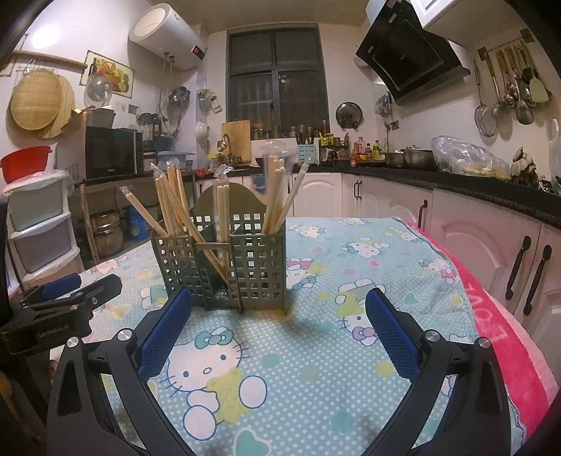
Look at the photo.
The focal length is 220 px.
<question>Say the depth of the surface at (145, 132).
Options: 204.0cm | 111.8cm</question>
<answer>111.8cm</answer>
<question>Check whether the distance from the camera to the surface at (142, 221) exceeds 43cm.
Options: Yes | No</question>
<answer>Yes</answer>
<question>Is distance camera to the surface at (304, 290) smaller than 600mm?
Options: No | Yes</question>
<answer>Yes</answer>
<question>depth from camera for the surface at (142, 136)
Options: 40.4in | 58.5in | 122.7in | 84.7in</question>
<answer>40.4in</answer>
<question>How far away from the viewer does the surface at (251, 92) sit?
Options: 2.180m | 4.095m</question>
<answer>2.180m</answer>
